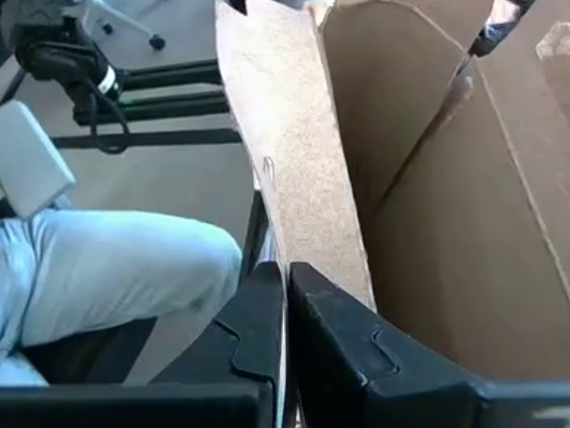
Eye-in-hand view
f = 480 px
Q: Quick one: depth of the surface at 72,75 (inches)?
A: 21.4 in
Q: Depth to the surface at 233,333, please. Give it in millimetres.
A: 72 mm
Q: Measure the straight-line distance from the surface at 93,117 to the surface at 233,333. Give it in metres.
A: 0.575 m
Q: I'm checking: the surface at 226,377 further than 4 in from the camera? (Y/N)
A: N
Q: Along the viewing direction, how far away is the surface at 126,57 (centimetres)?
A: 202.6 cm
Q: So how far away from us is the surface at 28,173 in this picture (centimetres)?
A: 65.7 cm
